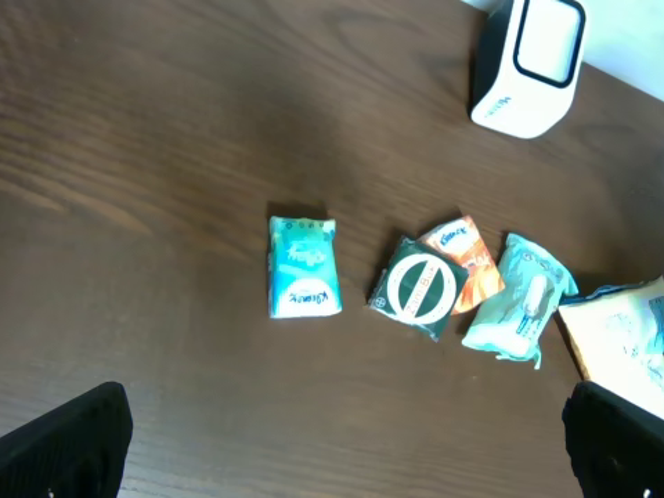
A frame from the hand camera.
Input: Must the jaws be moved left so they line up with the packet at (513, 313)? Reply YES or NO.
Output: NO
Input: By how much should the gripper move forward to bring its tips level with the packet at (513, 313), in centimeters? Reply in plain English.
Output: The approach depth from the fingertips to the packet at (513, 313) is about 25.1 centimeters.
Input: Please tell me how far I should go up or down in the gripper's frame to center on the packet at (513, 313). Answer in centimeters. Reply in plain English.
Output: In the tool frame, the vertical correction needed to align with the packet at (513, 313) is 14.6 centimeters down.
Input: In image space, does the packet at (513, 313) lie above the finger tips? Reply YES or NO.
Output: YES.
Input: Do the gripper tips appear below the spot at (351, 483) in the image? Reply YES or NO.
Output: NO.
